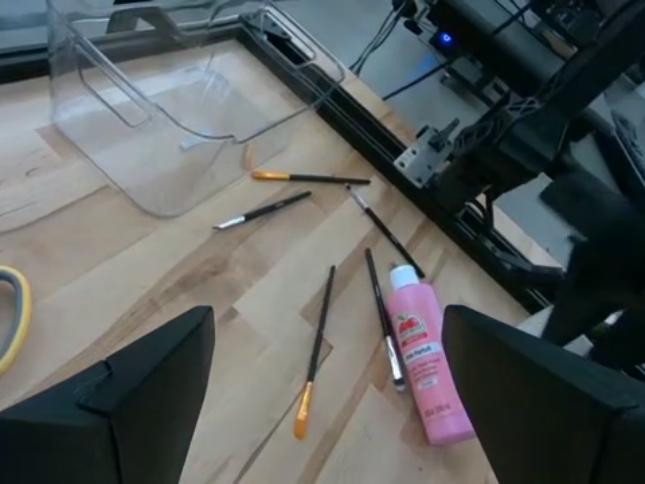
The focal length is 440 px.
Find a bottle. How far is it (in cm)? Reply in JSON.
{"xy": [425, 356], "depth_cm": 37.5}
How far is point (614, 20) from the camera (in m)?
0.419
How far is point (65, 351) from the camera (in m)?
0.272
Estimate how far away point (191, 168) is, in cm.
32.0
